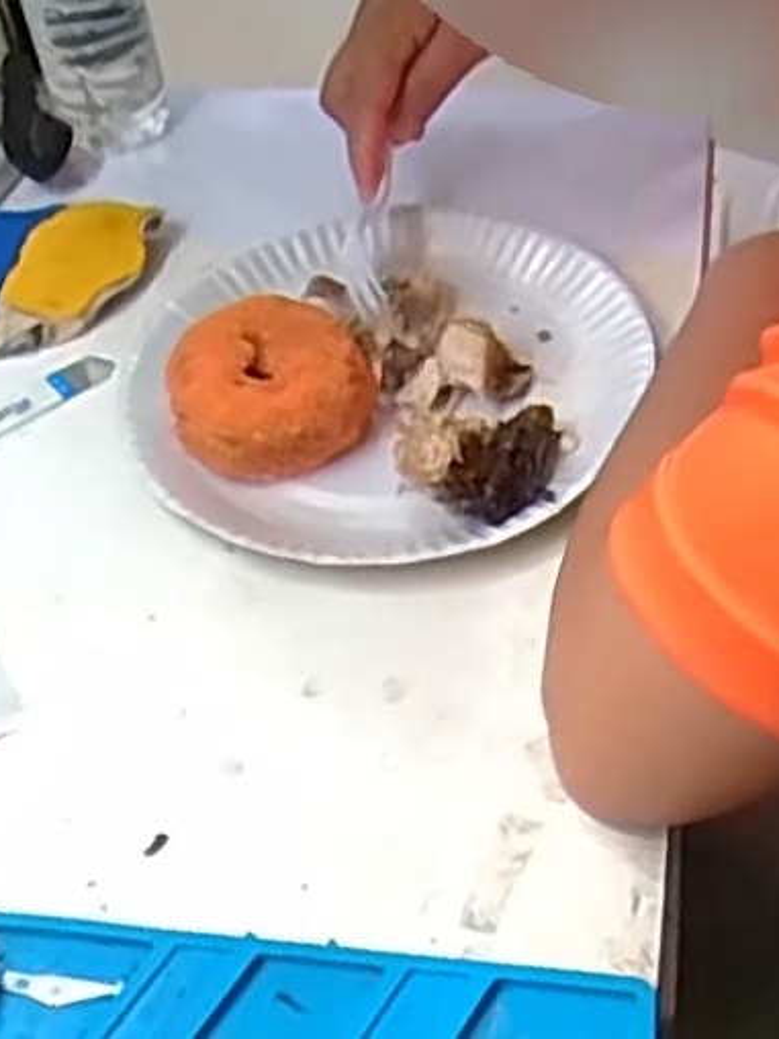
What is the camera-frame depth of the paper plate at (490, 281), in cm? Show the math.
Opposite edges: (133, 452), (652, 327)
Real size across the view: about 22.1 cm
Size in the image = sqrt((652 - 133)^2 + (452 - 327)^2) = 534 px
Focal length: about 1350 px
Distance from the camera = focal length * real size / size in the image = 1350 * 22.1 / 534 = 55.9 cm
